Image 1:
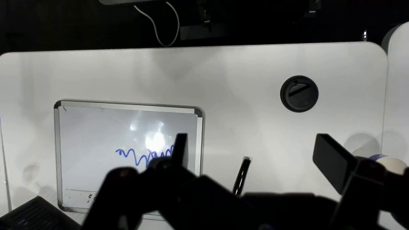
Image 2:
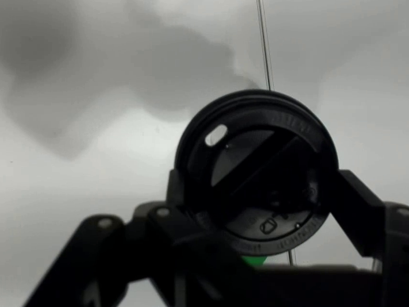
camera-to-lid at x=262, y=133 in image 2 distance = 0.16 m.
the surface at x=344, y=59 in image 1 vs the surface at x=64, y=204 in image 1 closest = The surface at x=344, y=59 in image 1.
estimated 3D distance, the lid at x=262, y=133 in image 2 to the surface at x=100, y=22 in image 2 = 0.21 m.
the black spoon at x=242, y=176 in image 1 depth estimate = 0.54 m.
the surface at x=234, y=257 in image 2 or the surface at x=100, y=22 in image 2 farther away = The surface at x=100, y=22 in image 2.
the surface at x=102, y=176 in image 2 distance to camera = 0.33 m.
